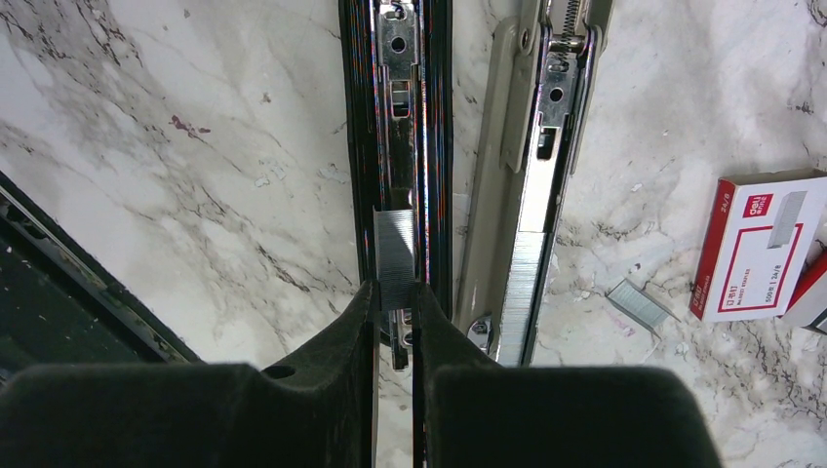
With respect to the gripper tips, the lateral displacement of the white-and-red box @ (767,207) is 5.9 inches to the right.
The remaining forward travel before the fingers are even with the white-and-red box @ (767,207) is 1.5 inches.
